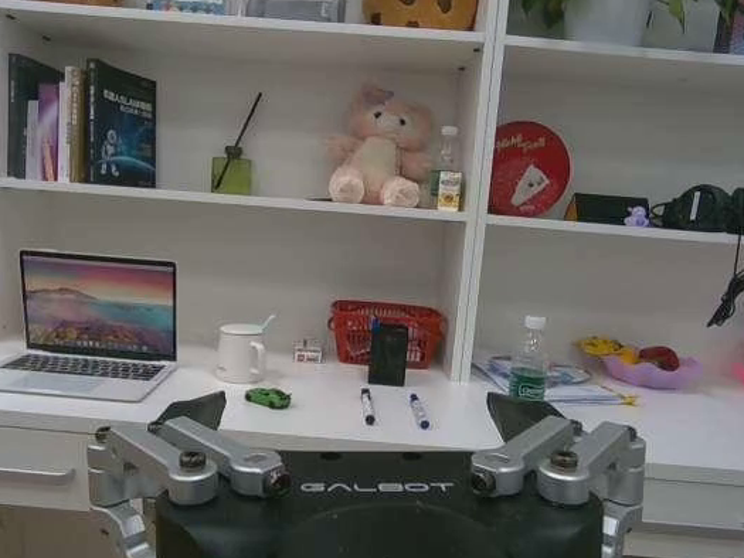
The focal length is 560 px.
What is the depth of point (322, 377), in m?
1.095
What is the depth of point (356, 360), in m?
1.213
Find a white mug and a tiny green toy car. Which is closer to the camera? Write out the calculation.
White mug: at (241, 349), depth ≈ 101.2 cm
Tiny green toy car: at (272, 398), depth ≈ 90.3 cm
Comparison: 90.3 < 101.2
Closer to the camera: tiny green toy car
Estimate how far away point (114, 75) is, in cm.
118.6
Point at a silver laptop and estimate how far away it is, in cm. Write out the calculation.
Position in the image: (99, 313)
Edge pixels: (64, 396), (76, 253)
Apparent size = √((76 − 64)² + (396 − 253)²) = 144 px
Real size ≈ 25.0 cm
Distance from the camera = focal length × real size ÷ apparent size = 560 × 25.0 ÷ 144 = 97.2 cm
